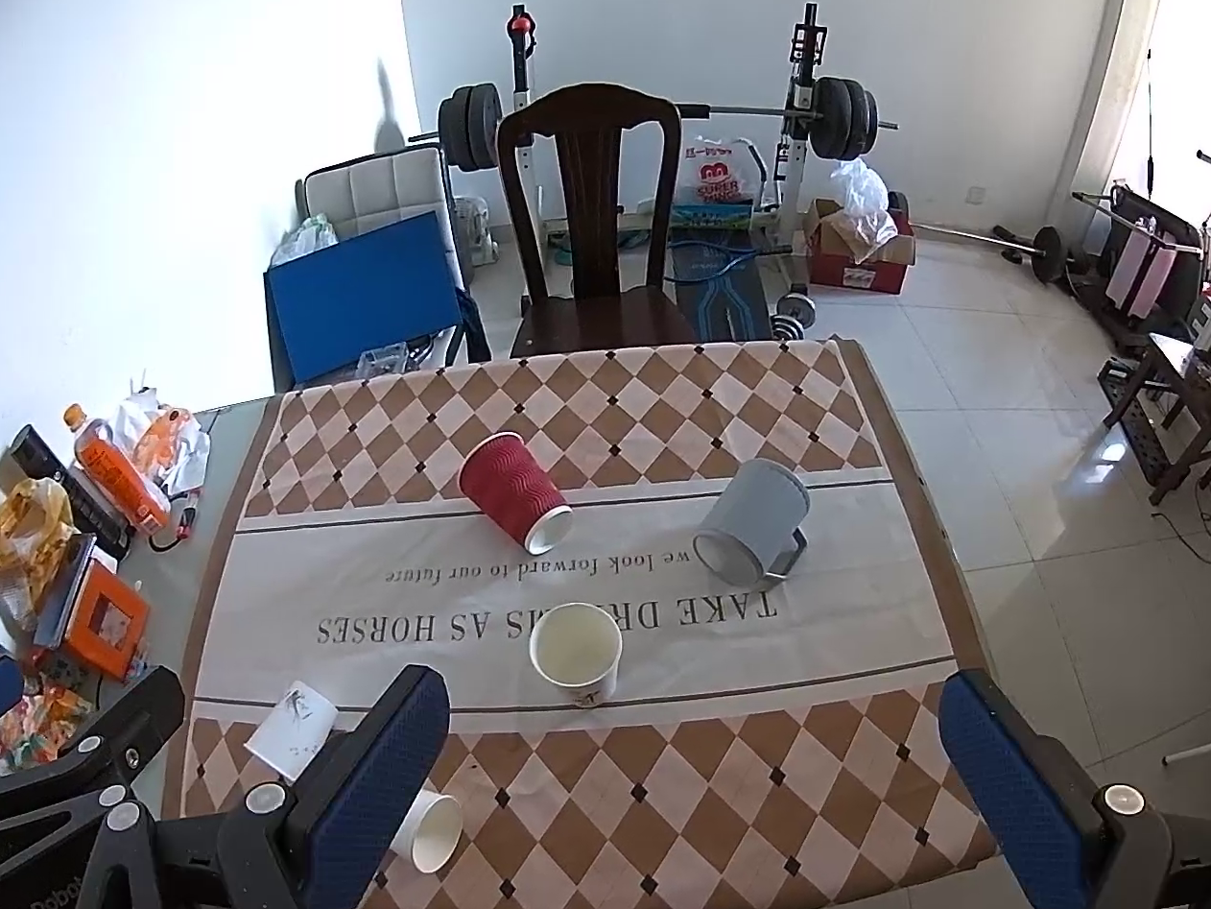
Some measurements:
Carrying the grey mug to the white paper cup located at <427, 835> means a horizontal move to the left in the frame.
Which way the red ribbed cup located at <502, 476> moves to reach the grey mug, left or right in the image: right.
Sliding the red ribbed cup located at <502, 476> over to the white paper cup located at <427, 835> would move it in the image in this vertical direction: down.
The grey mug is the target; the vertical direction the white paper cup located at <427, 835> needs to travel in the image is up.
